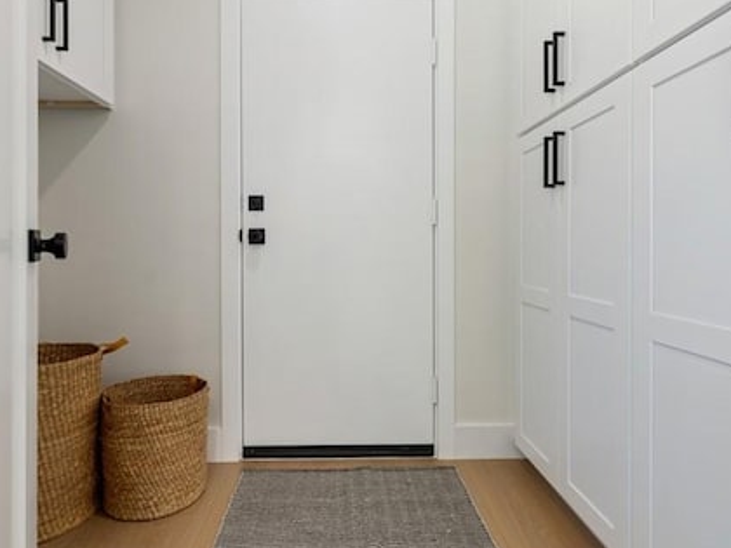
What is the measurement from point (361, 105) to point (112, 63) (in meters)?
0.98

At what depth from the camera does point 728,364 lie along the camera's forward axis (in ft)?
3.30

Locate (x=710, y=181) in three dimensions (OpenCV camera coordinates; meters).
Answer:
(0.63, -0.17, 1.03)

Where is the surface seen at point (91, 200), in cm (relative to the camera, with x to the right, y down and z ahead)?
(-109, -29, 218)

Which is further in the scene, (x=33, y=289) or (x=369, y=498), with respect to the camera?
(x=369, y=498)

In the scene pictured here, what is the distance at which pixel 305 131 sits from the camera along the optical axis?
87.5 inches

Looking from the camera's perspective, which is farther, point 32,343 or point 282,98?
point 282,98

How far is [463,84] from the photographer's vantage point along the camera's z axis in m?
2.26

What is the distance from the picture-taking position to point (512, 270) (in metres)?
2.23

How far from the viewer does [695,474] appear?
111 cm

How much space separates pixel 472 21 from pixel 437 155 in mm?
566

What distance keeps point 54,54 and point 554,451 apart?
1.96 meters

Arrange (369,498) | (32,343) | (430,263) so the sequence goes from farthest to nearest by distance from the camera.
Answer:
(430,263) → (369,498) → (32,343)

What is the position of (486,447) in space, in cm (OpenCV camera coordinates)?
(49, 70, 232)

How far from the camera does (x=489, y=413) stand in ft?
7.64

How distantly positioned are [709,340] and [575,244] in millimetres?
603

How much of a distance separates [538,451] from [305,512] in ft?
2.67

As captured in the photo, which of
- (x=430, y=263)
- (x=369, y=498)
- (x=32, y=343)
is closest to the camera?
(x=32, y=343)

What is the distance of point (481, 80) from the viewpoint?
7.43 ft

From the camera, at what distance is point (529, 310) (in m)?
2.04

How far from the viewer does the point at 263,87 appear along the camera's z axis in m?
2.21

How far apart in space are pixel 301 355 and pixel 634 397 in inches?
50.7
